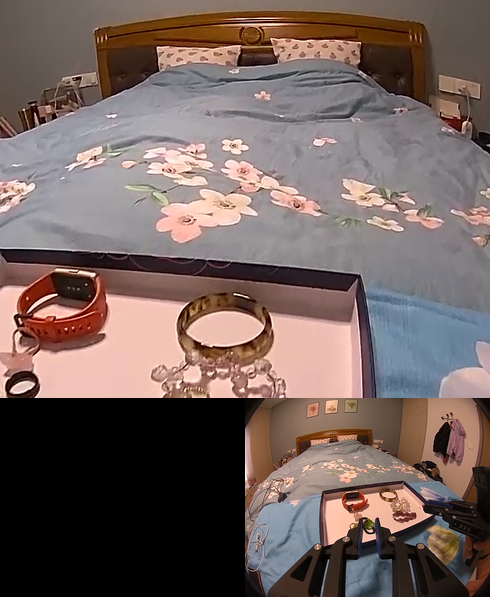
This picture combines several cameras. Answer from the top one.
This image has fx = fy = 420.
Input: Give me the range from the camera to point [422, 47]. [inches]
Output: ~76.8 in
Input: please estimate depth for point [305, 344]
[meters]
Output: ~0.251 m
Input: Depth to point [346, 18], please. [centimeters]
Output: ~199.3 cm
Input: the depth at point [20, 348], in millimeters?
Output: ~238 mm
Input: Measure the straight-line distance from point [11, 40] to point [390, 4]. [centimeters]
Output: ~232.8 cm
